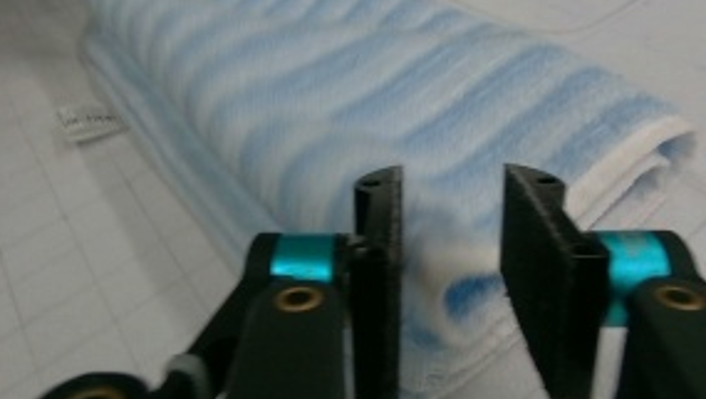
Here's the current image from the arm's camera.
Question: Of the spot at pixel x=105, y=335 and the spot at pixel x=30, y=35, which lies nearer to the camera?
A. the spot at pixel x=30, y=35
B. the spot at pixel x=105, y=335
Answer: B

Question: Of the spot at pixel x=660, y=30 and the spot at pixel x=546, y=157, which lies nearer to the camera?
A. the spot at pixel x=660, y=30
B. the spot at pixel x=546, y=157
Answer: B

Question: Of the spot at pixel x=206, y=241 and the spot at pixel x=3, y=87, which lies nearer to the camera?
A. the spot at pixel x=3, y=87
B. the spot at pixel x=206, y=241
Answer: B

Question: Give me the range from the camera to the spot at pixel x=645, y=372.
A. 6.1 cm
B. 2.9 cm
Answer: A

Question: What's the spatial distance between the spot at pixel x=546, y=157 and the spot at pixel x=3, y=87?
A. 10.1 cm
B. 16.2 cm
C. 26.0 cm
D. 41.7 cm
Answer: C

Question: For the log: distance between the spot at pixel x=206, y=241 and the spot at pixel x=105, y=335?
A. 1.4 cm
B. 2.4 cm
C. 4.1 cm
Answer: C

